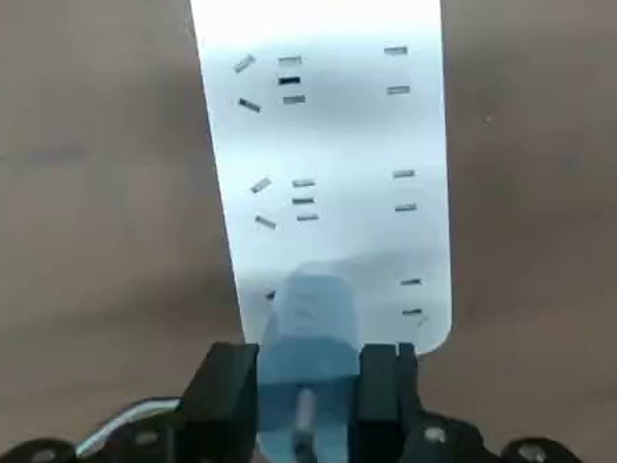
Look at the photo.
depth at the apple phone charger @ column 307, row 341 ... 0.137 m
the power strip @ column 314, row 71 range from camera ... 0.176 m
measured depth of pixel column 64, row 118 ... 0.206 m
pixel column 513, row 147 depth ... 0.204 m
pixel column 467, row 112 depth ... 0.200 m
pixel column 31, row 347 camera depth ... 0.240 m
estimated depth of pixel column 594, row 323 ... 0.229 m
